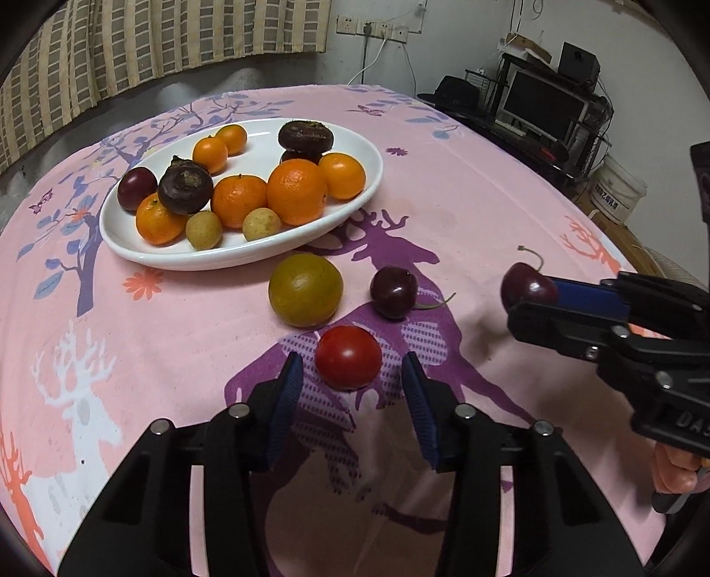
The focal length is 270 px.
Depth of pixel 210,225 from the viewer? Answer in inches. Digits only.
6.0
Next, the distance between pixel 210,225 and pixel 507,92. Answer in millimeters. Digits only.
1613
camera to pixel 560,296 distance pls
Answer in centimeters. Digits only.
10.4
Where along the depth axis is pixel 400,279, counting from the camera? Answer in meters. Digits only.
0.144
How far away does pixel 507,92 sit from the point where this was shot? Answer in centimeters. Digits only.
99.0
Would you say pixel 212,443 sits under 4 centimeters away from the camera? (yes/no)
No.
